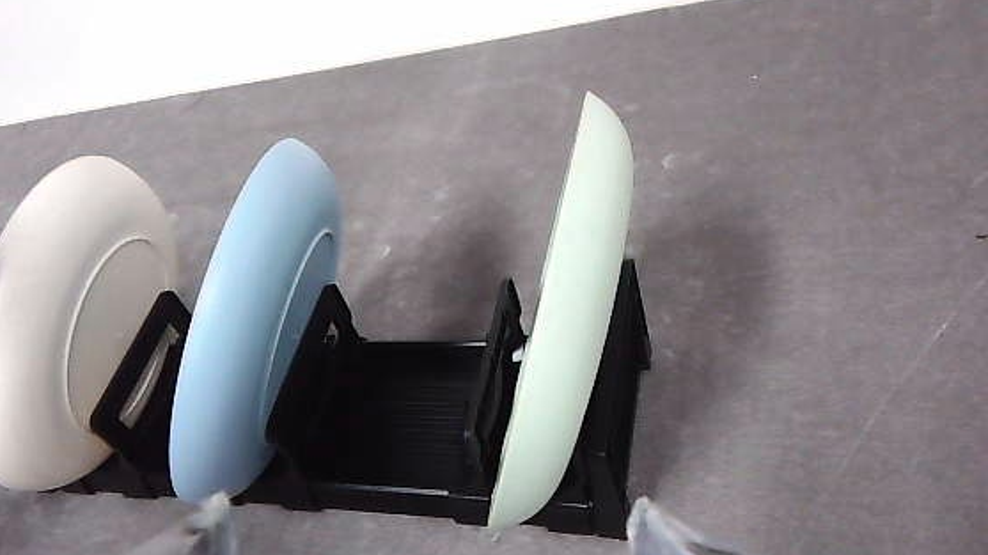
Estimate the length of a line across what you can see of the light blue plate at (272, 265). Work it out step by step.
Actual size: about 18.0 cm
Edges: (190, 498), (315, 153)
Size in pixels = sqrt((315 - 190)^2 + (498 - 153)^2) = 367 px
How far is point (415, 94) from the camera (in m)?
0.714
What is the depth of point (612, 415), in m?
0.360
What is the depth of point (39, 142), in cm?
89.4
